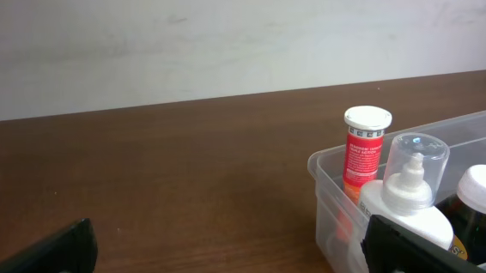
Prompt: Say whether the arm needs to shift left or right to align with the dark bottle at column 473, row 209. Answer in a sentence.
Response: To reach the dark bottle at column 473, row 209, the hand has to go right.

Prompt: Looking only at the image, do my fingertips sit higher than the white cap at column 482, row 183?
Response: No.

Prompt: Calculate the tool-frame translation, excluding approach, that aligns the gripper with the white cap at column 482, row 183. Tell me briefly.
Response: It's 0.166 metres right and 0.038 metres down.

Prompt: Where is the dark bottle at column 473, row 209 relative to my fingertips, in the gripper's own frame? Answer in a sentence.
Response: Move the gripper 0.165 metres right, 0.057 metres down and 0.076 metres forward.

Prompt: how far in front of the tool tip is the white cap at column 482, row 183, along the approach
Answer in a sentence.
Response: For the fingertips to be even with the white cap at column 482, row 183, the arm must advance 0.080 metres.

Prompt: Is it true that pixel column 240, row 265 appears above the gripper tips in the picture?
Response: No.

